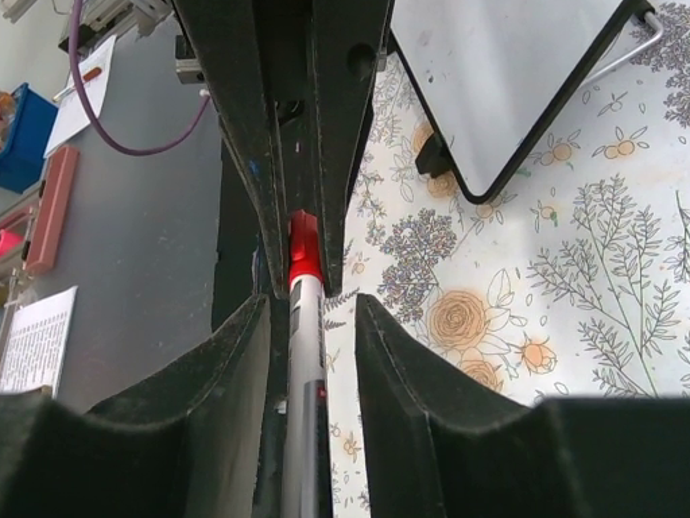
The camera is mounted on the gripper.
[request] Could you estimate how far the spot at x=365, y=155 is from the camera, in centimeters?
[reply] From the viewpoint of this photo, the spot at x=365, y=155 is 44.5 cm away.
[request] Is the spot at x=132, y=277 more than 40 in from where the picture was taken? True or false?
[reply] False.
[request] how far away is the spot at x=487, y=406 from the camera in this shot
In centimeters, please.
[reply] The spot at x=487, y=406 sits 7.6 cm from the camera.
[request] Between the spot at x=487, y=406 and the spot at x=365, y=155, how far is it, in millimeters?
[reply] The direct distance between the spot at x=365, y=155 and the spot at x=487, y=406 works out to 384 mm.
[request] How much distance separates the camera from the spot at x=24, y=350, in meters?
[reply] The distance between the lens and the spot at x=24, y=350 is 0.674 m.
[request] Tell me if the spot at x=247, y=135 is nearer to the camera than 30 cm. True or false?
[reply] True.
